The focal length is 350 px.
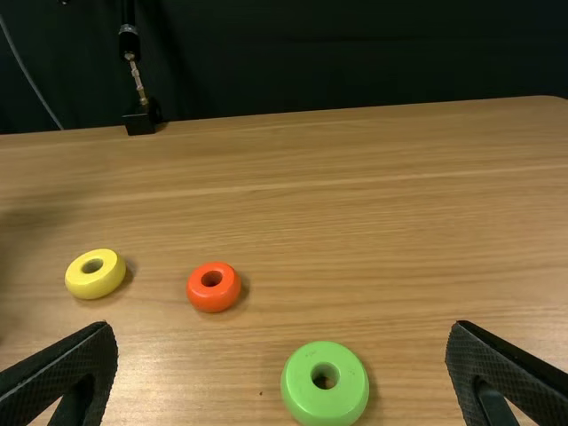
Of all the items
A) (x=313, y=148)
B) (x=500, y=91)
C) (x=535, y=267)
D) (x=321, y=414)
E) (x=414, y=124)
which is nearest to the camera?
(x=321, y=414)

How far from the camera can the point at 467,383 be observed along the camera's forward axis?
3.30 inches

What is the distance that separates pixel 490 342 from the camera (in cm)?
7.6

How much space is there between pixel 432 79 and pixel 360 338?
1.860 feet

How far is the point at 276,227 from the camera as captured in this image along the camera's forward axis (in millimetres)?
355

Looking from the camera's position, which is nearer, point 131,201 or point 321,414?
point 321,414

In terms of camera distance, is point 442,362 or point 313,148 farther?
point 313,148

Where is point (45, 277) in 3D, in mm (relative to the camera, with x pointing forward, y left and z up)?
(322, 220, -59)

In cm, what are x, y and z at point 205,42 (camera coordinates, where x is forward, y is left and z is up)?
(62.9, 13.4, 31.7)

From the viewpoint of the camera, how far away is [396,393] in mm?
216

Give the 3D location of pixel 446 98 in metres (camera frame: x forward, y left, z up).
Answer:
(0.656, -0.323, 0.222)

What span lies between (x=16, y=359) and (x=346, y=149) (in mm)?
418

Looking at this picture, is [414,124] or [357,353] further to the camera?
[414,124]

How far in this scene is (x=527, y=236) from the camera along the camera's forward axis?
0.32 m

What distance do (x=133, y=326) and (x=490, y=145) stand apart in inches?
18.93

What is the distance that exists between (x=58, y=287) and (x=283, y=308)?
207mm

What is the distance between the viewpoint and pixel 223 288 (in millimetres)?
269

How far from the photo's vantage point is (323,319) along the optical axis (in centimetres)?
26.4

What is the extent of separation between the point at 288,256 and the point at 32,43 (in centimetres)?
68.5

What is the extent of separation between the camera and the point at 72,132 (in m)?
0.61

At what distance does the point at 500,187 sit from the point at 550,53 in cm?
40.6

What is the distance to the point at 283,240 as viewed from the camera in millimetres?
339

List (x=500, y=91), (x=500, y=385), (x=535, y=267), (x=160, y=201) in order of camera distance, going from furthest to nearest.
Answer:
(x=500, y=91), (x=160, y=201), (x=535, y=267), (x=500, y=385)
